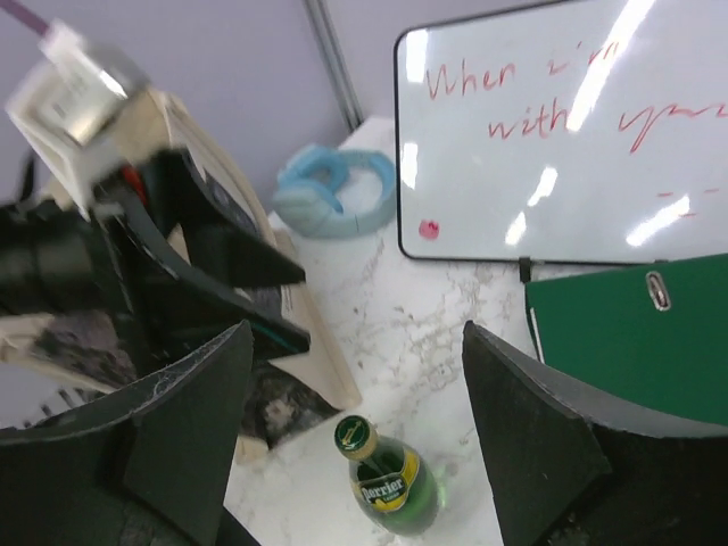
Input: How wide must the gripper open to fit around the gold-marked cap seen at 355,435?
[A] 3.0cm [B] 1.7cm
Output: A
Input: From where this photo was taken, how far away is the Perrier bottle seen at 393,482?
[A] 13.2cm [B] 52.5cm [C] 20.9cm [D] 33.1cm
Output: D
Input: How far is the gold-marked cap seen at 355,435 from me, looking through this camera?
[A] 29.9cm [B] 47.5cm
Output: A
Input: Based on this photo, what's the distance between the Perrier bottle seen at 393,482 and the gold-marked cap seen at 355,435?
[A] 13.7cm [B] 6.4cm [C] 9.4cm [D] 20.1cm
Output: B
